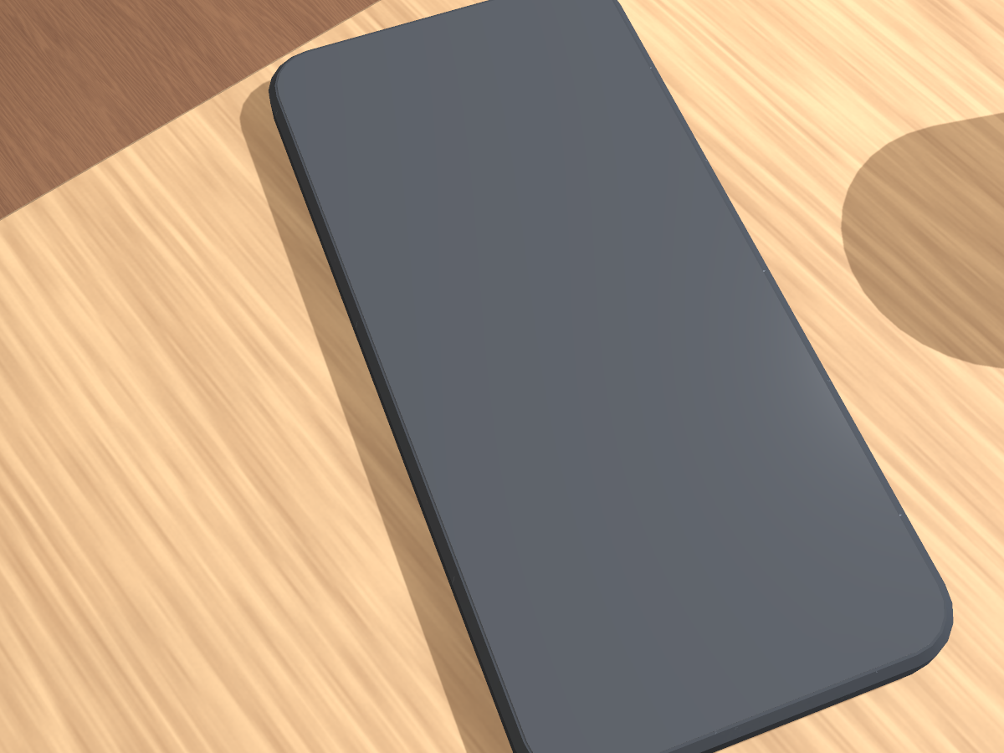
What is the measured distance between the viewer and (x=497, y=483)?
227 millimetres

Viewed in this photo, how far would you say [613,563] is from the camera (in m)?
0.220

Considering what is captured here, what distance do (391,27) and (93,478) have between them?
4.37 inches

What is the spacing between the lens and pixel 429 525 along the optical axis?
22.6 centimetres

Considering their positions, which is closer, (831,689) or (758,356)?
(831,689)

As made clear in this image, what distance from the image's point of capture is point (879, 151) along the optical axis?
27.1cm

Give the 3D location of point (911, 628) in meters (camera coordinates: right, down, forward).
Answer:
(0.066, 0.041, 0.215)

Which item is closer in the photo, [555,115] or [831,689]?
[831,689]

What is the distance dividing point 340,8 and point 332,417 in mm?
1378

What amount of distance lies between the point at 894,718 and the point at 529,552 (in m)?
0.065

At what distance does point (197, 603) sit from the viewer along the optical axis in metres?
0.225

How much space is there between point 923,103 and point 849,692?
0.424ft

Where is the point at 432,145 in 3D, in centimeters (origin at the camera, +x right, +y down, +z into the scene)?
(-1.3, -4.5, 26.1)

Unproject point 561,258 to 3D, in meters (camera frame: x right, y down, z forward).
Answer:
(0.011, -0.022, 0.248)

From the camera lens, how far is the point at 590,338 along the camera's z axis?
9.46 inches

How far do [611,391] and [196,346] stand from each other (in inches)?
3.06

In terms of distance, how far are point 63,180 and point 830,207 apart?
1.288 meters

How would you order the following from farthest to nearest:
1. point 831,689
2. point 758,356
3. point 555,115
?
1. point 555,115
2. point 758,356
3. point 831,689

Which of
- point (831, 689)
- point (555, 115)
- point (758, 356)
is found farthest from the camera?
point (555, 115)

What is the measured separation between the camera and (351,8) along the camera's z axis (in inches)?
60.69

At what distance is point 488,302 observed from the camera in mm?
244

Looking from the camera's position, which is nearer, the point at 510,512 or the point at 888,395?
the point at 510,512

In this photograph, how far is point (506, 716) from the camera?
8.24 inches
